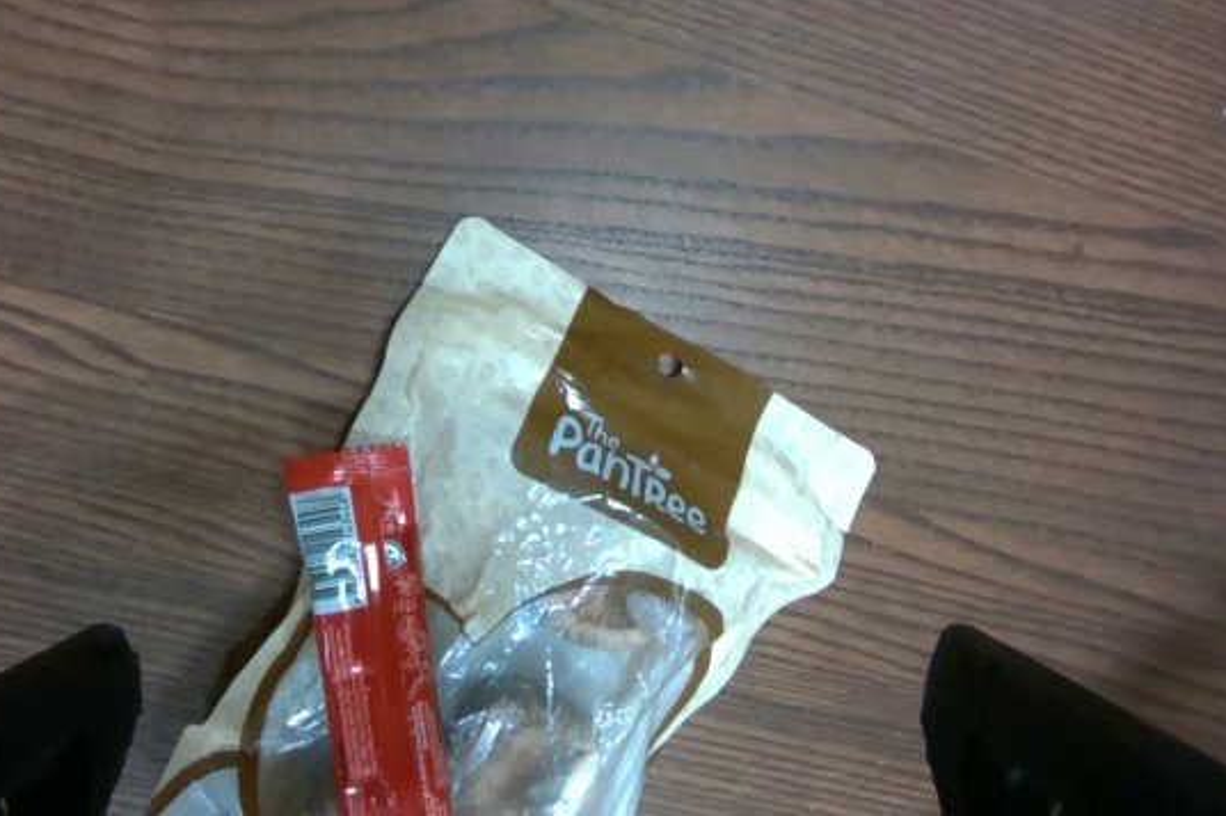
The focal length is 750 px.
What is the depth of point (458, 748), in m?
0.205
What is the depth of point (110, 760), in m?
0.090
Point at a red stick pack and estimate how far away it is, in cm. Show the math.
Location: (367, 634)
Endpoints: (319, 641), (426, 628)
Span in pixels = √((426 − 319)² + (641 − 628)²) = 108 px
Real span ≈ 2.8 cm
Distance from the camera = focal length × real span / span in pixels = 750 × 2.8 / 108 = 19.4 cm
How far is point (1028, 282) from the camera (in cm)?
25.1
